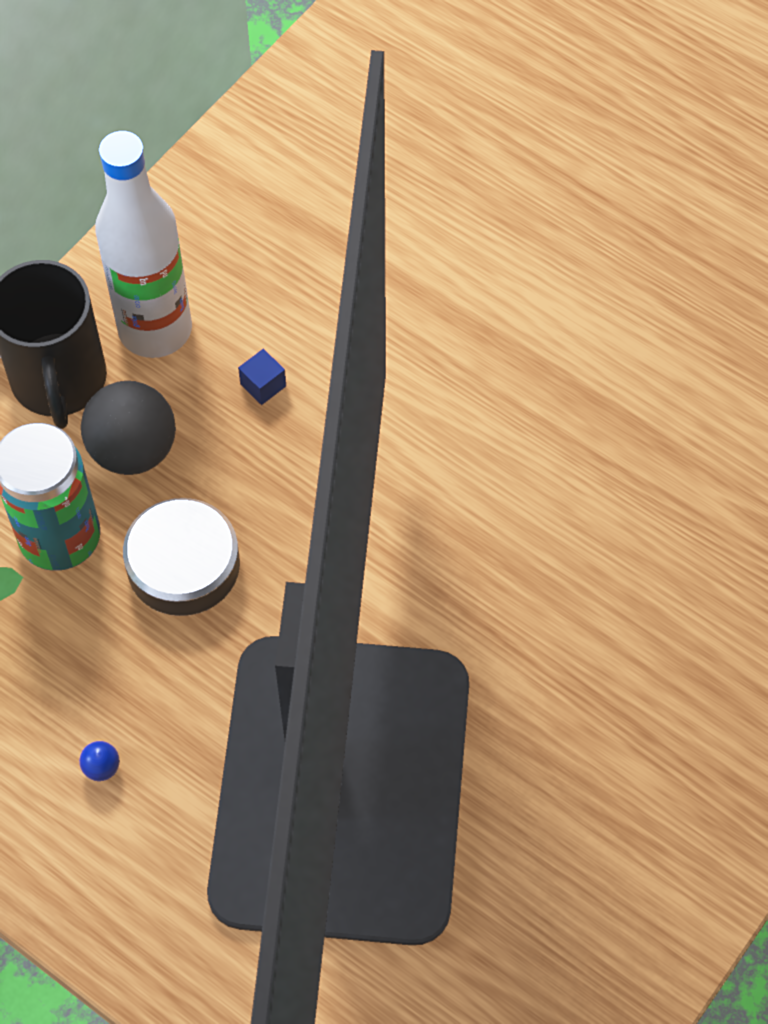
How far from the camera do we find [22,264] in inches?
61.34

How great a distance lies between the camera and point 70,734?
149.5 centimetres

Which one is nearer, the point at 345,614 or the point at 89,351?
the point at 345,614

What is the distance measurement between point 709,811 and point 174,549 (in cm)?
43.2

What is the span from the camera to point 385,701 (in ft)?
4.904

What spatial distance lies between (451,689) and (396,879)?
148mm

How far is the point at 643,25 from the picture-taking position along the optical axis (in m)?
1.795

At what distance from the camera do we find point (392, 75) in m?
1.771

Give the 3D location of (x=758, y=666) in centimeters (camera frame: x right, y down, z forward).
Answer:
(27.5, 11.4, 151.7)

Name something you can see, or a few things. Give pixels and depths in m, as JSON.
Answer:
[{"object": "can", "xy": [181, 556], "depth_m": 1.521}, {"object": "cube", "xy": [262, 376], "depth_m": 1.602}]

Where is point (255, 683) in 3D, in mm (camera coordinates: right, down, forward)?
(-93, 125, 1502)

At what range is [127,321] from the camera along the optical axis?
1601 mm

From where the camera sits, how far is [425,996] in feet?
4.614

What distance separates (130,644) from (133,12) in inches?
38.07

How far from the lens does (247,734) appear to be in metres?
1.484

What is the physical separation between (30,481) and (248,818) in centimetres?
28.2

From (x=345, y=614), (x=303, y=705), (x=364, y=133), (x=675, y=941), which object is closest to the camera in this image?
(x=303, y=705)

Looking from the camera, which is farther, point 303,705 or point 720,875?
point 720,875
